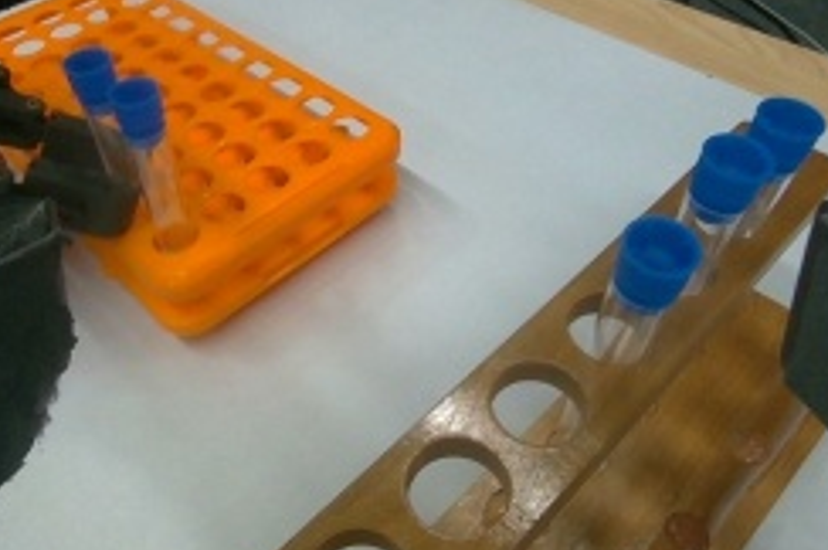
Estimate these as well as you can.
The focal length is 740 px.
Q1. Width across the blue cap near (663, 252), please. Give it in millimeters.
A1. That'd be about 15 mm.

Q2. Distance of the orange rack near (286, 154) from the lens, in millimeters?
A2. Its depth is about 311 mm.

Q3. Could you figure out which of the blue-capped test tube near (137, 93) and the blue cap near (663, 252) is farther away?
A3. That's the blue-capped test tube.

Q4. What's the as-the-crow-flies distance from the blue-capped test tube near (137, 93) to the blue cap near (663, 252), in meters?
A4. It comes to 0.163 m.

